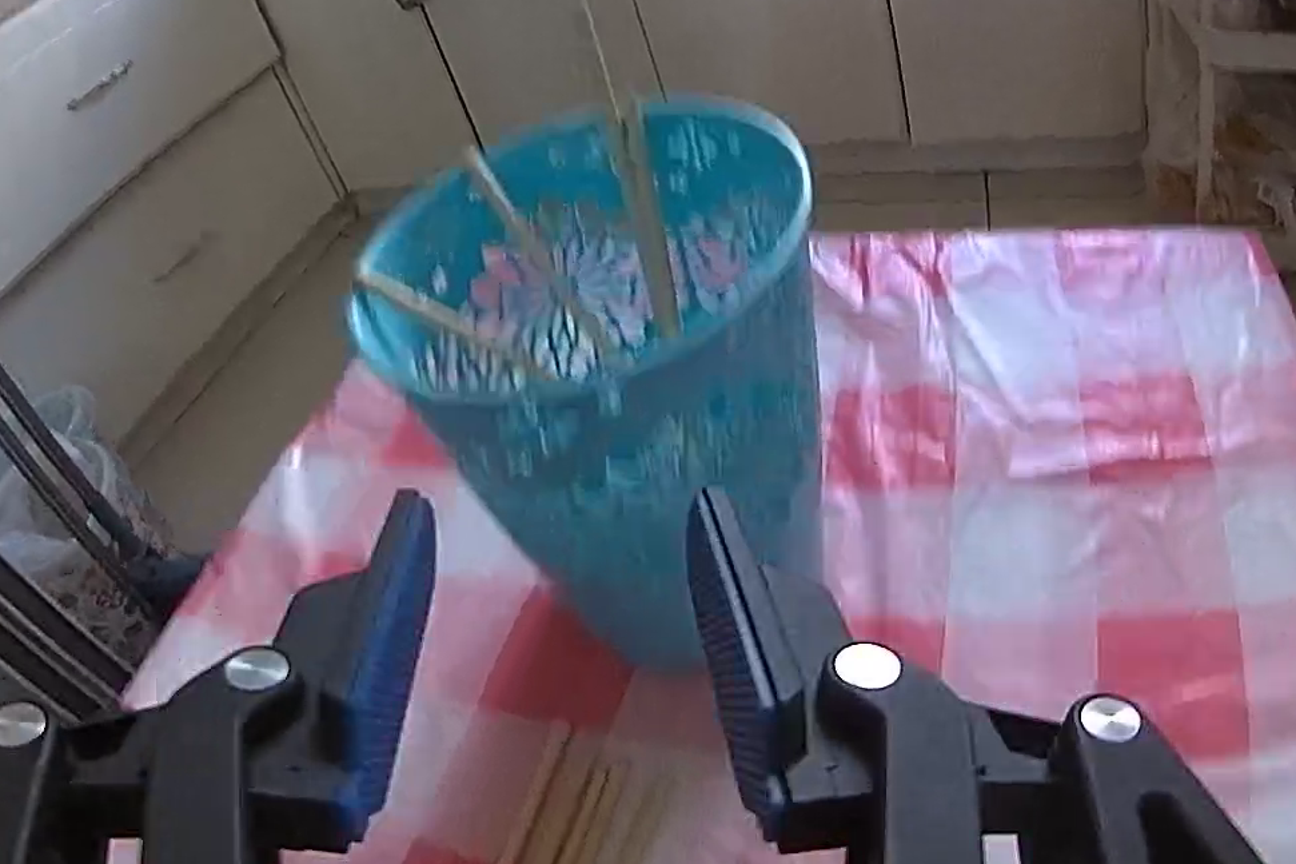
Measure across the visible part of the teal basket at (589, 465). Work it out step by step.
True size ~ 16.7 cm
Edge pixels: (495, 150), (820, 536)
Size in the image = sqrt((820 - 495)**2 + (536 - 150)**2) = 505 px
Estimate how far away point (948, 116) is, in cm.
107.6
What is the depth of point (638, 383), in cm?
17.2
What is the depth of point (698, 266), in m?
0.267
